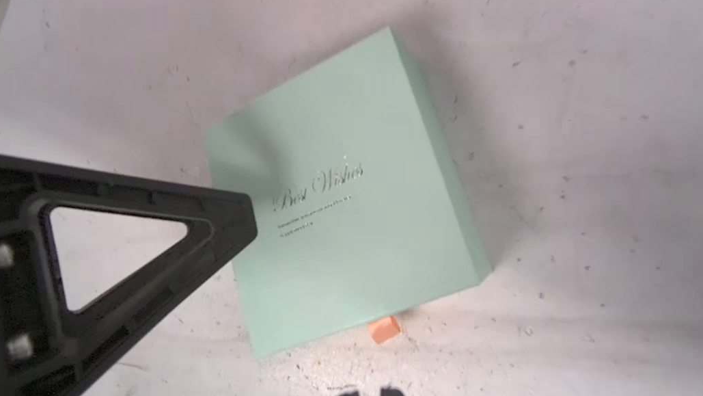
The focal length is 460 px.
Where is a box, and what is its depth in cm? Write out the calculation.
Position in the image: (334, 151)
Endpoints: (291, 80), (376, 319)
Size in pixels = √((376 − 291)² + (319 − 80)²) = 254 px
Real size ≈ 9.0 cm
Depth = focal length × real size ÷ size in pixels = 460 × 9.0 ÷ 254 = 16.3 cm
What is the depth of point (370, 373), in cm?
20.0
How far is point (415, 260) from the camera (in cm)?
15.8
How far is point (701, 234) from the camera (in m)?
0.164
